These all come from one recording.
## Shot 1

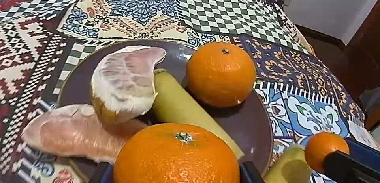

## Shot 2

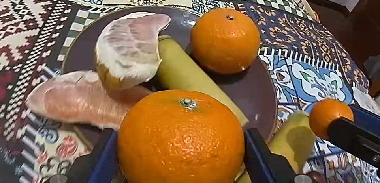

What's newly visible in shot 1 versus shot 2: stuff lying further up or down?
up

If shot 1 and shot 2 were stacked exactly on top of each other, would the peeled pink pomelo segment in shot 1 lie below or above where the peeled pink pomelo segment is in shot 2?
below

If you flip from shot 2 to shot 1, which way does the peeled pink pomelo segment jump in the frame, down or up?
down

